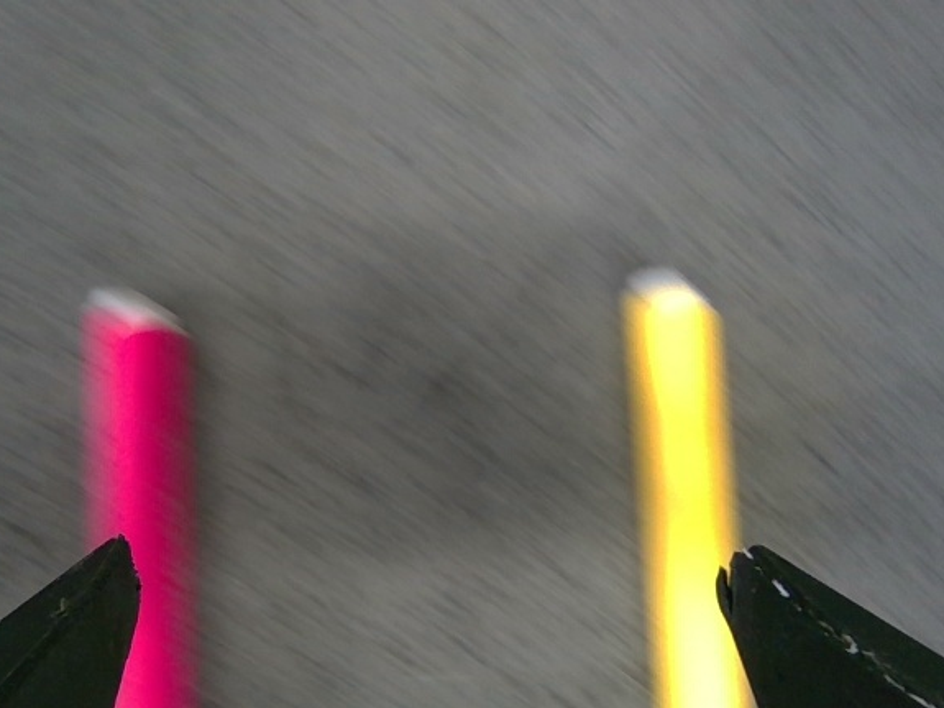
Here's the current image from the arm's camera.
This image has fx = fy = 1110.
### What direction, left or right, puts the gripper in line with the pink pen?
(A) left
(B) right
A

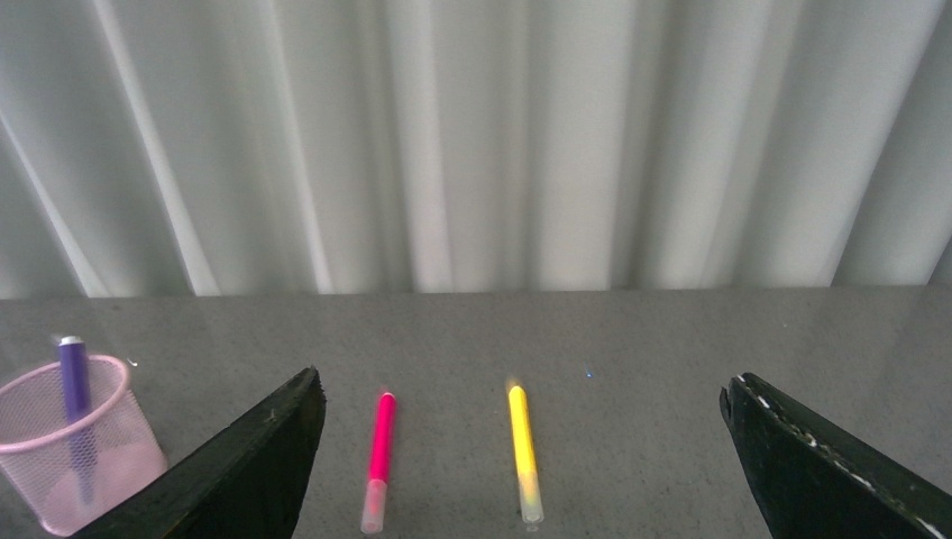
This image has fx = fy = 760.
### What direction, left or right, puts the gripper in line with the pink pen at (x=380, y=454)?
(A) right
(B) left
B

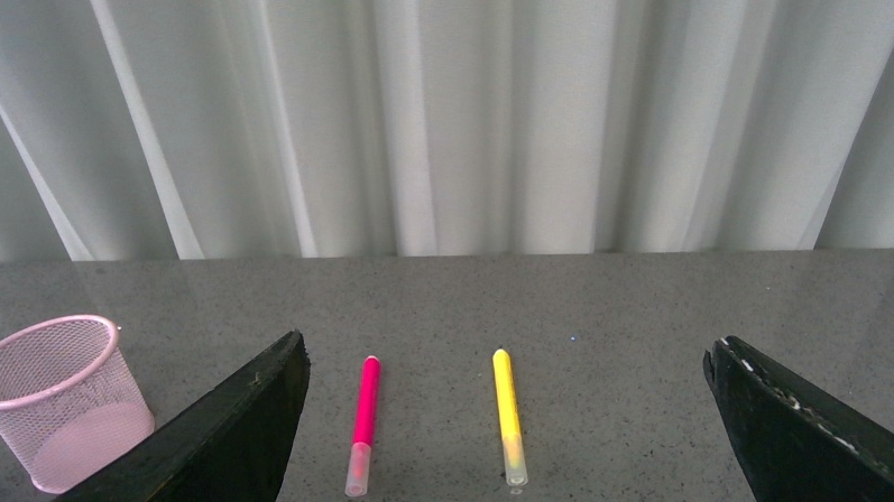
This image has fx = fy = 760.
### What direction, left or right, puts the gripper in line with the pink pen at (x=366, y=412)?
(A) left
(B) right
A

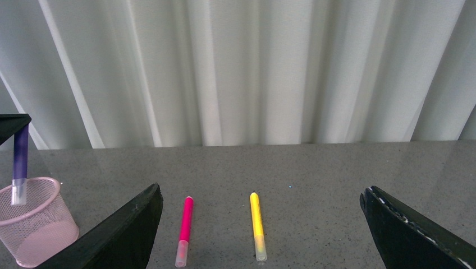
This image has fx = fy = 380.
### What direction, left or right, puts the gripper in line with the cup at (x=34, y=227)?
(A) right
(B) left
B

